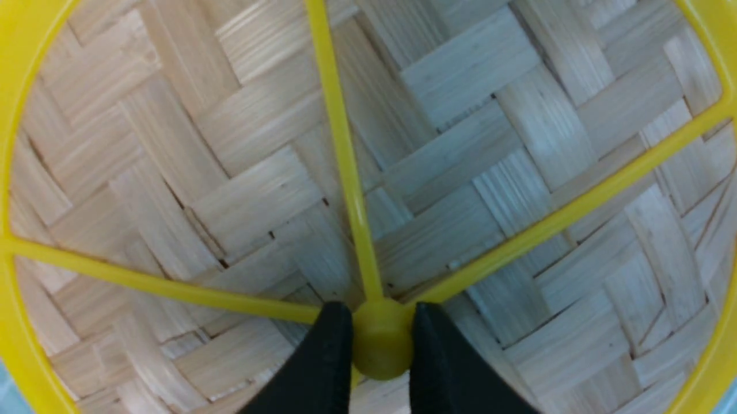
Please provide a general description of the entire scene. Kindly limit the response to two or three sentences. A yellow, wheel-like frame with thin spokes extending from a rounded centre is seen in front of a woven surface made of pale, flat strips. Two dark gripper fingers reach in from the bottom of the view, on either side of the frame's centre. Small areas of a light blue background are visible near the lower corners.
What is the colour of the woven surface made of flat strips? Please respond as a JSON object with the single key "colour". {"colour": "beige"}
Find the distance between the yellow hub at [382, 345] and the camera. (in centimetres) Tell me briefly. Roughly 11.7cm.
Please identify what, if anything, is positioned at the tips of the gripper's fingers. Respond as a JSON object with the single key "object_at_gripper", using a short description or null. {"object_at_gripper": "rounded central part where the spokes meet"}
